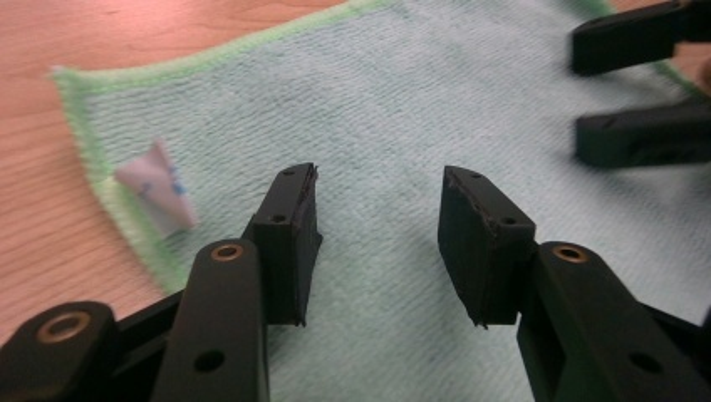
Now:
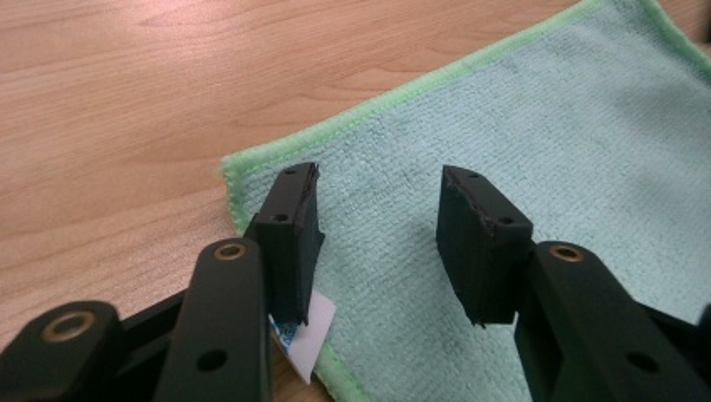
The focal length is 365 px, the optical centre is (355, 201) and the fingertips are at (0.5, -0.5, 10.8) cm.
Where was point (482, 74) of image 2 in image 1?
[369, 17]
